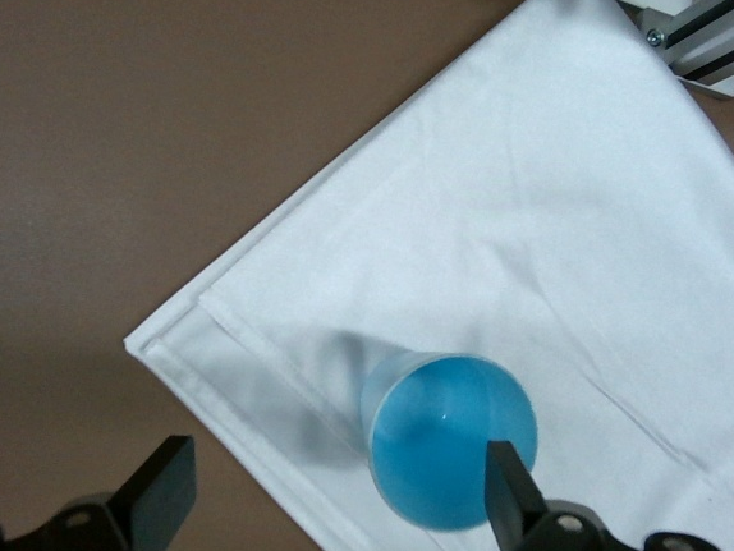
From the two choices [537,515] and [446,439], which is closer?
[537,515]

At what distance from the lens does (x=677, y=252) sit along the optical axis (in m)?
0.32

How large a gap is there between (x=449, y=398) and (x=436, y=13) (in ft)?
0.74

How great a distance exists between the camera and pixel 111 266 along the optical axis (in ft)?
0.82

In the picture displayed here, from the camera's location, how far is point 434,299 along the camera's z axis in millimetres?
284

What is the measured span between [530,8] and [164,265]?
0.852 ft

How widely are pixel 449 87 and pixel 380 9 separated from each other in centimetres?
6.0

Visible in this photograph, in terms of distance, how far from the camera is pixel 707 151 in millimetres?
312

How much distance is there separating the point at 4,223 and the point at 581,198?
0.32 meters

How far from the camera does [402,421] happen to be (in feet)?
0.90

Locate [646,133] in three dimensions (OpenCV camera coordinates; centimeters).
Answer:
(17.6, -9.0, 30.8)

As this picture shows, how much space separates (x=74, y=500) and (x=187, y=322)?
0.331 ft

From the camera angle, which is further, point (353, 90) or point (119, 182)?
point (353, 90)

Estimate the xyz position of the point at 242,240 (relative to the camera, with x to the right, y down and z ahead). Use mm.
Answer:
(-66, -18, 265)

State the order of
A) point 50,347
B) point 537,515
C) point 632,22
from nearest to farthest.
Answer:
point 537,515 < point 50,347 < point 632,22

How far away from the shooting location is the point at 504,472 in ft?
0.42

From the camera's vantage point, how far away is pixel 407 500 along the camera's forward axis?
0.732 feet

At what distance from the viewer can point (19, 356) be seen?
0.24 m

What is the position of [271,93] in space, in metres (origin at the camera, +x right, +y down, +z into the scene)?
(-0.052, -0.100, 0.273)

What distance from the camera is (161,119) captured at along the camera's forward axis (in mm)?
260

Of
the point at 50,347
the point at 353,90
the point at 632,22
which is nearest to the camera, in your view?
the point at 50,347

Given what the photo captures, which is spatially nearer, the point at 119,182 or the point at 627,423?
the point at 119,182

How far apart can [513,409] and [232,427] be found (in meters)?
0.14
